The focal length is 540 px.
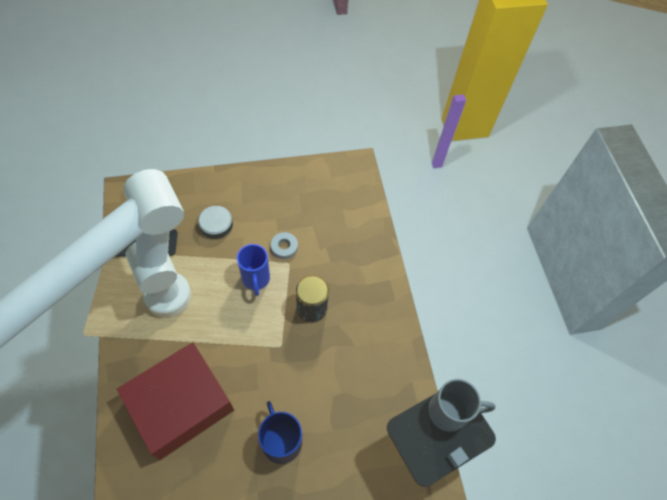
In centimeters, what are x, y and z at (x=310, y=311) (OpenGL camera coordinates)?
(-5.2, -13.8, -121.9)

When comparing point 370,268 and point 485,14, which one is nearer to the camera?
point 370,268

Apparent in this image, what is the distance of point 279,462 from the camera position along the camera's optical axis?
1114 millimetres

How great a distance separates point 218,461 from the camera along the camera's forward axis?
1.13 meters

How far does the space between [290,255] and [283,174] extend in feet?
0.86

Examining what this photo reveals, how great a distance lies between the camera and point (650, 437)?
6.692 ft

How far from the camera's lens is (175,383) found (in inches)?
44.12

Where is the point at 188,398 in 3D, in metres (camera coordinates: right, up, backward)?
(-0.296, -0.305, -1.107)

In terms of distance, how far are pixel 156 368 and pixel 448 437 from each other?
1.995 ft

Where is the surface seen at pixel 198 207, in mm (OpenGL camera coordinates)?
(-358, 113, -1426)

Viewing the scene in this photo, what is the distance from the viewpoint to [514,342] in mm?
2198

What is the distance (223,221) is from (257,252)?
0.15 m

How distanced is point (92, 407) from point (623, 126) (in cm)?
215.7

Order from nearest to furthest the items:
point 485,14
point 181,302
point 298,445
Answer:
point 298,445, point 181,302, point 485,14

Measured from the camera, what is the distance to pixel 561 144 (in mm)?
2717

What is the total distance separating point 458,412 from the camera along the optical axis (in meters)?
1.01

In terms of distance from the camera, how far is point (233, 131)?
104.89 inches

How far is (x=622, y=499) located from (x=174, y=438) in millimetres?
1681

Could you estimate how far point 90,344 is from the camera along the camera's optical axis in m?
2.12

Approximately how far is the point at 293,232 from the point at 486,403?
666mm

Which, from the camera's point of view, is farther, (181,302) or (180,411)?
(181,302)

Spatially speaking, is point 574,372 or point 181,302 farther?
point 574,372

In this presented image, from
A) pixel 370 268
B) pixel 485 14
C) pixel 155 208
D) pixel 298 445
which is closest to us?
pixel 155 208
